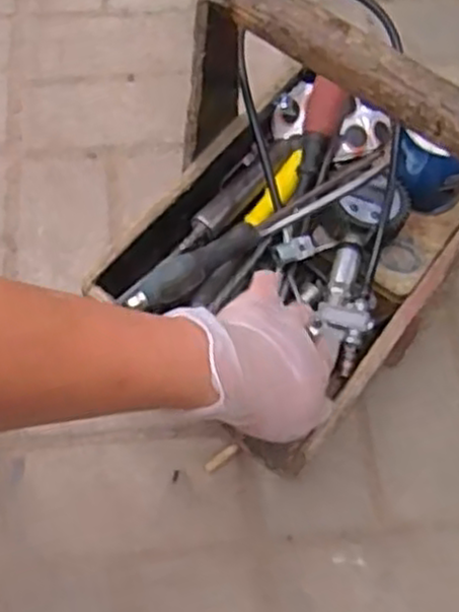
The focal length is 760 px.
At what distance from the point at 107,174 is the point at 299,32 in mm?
334

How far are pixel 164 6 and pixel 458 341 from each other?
0.499 m

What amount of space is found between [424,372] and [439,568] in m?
0.162

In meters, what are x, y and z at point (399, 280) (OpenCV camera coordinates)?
(0.143, -0.022, 0.640)

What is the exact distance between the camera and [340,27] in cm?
46.8

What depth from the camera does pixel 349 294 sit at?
60.5 cm

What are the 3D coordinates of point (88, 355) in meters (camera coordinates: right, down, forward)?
(-0.068, 0.024, 0.364)

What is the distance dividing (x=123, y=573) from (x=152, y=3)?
0.615 m

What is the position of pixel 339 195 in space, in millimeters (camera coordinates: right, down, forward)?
(89, -89, 609)

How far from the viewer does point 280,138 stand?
0.695 m

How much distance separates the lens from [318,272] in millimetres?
646

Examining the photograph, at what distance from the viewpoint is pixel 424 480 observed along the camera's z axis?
0.620 metres

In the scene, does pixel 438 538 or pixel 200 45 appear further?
pixel 438 538

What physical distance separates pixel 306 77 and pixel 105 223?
0.762ft

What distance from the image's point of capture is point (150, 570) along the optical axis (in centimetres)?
58.3

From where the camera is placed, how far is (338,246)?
0.627 meters

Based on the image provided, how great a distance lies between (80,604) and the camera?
565mm

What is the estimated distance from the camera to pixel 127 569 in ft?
1.911

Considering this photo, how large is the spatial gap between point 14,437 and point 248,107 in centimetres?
34.0
